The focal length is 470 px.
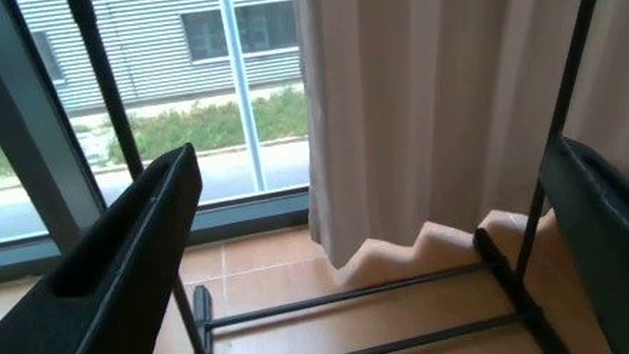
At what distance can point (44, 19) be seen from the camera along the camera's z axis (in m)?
1.074

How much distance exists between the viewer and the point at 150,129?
1248 millimetres

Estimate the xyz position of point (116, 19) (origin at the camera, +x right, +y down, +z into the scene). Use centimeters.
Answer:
(-46.5, -37.1, 111.6)

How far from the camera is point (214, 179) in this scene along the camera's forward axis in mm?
1345

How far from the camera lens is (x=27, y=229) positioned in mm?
1318

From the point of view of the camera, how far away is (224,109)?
4.129 ft

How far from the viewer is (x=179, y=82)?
3.945 feet

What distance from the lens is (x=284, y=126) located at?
1.341 metres

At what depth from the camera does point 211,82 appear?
121.4cm

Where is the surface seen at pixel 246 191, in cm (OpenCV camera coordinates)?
(-20.0, 4.2, 137.7)

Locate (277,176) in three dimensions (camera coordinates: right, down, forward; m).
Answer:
(-0.109, -0.004, 1.373)

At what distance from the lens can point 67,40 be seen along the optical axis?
1101 mm

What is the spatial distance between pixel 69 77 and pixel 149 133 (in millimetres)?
223
